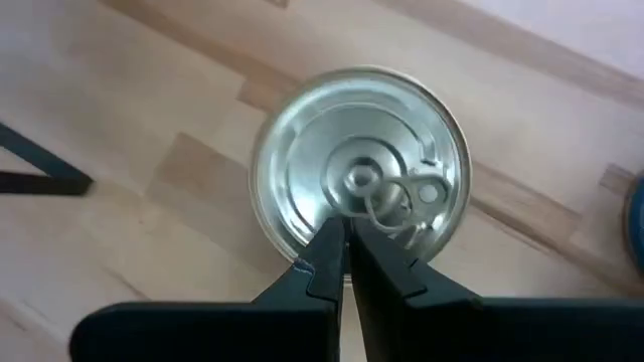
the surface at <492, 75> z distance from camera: 17.1 centimeters.
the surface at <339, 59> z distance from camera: 17.8 centimeters.
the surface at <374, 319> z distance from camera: 7.7 centimeters.
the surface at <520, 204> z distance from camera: 16.5 centimeters.
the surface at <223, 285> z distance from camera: 17.5 centimeters.
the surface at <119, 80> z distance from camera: 19.2 centimeters.
